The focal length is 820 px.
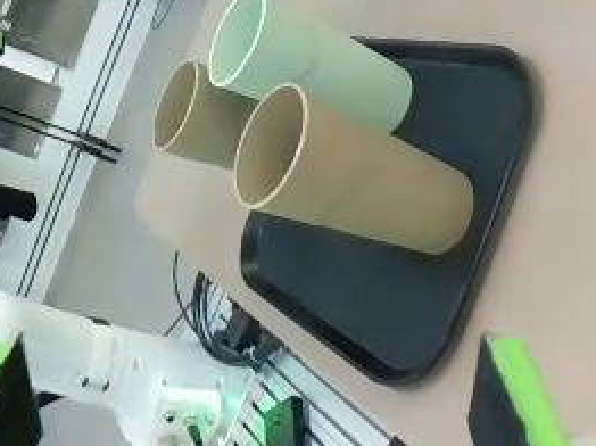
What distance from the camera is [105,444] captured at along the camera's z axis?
335.3 cm

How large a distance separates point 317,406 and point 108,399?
0.287 meters

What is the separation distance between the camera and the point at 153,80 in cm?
417.7

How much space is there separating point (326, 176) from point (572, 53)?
0.199 m

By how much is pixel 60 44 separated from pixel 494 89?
408.9cm

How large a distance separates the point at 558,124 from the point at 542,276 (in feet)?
0.346

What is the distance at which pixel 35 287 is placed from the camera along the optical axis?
457.7cm

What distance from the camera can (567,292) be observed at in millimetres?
493

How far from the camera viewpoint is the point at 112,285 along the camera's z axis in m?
3.796

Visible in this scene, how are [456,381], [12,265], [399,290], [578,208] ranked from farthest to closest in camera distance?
[12,265], [399,290], [456,381], [578,208]

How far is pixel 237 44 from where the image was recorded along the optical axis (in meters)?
0.667

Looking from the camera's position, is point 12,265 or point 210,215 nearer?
point 210,215

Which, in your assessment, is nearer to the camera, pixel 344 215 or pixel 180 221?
pixel 344 215

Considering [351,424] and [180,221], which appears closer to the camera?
[351,424]

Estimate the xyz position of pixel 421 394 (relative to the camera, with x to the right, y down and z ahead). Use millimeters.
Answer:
(90, 125, 577)

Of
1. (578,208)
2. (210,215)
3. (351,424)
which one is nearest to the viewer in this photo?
(578,208)

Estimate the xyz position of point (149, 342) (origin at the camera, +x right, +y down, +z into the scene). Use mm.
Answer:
(-195, 161, 1066)

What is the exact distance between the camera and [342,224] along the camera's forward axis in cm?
54.8

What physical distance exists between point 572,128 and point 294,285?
1.063ft

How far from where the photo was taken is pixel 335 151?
0.509 metres

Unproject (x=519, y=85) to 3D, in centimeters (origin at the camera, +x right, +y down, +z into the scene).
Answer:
(16.4, -9.8, 57.9)

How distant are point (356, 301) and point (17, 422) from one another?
0.553 m

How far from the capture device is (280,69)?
0.616 metres
